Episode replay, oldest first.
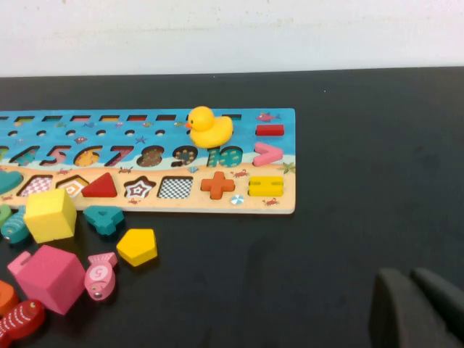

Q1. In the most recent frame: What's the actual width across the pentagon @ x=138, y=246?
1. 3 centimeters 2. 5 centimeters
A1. 1

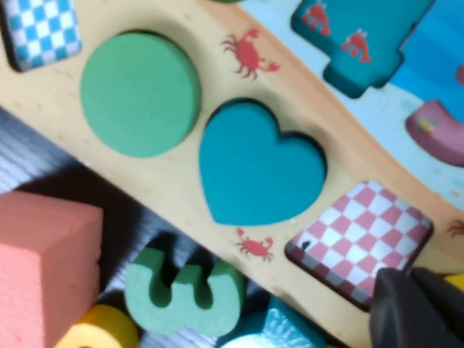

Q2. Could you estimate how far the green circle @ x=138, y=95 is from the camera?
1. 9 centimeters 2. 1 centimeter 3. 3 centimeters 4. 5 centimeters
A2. 1

